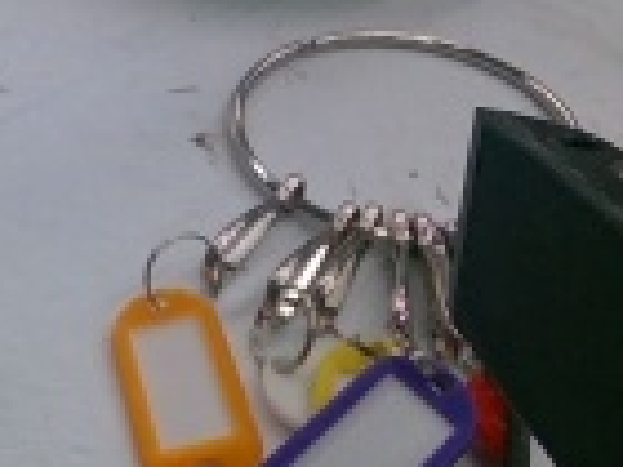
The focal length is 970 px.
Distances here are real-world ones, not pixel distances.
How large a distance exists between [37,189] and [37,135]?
2.0cm

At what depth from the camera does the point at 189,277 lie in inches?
8.37

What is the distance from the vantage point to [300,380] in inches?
7.63

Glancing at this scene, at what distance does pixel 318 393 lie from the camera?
0.186 m

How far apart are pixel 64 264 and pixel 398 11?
14.3 cm

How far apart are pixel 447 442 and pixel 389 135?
0.098 meters

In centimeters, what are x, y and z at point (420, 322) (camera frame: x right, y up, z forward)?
(2.0, -1.7, 20.5)

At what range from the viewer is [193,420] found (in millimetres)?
185

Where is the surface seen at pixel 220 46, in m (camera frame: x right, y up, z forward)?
(-0.026, 0.053, 0.277)

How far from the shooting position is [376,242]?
225 millimetres

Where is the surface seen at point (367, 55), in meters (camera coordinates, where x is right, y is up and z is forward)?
(0.014, 0.051, 0.284)

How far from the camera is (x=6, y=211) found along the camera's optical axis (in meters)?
0.218

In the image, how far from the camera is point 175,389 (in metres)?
0.189

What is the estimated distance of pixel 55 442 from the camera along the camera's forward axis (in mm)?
178

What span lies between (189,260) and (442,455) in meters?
0.068

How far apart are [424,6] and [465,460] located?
15.9cm

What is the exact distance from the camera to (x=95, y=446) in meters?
0.179
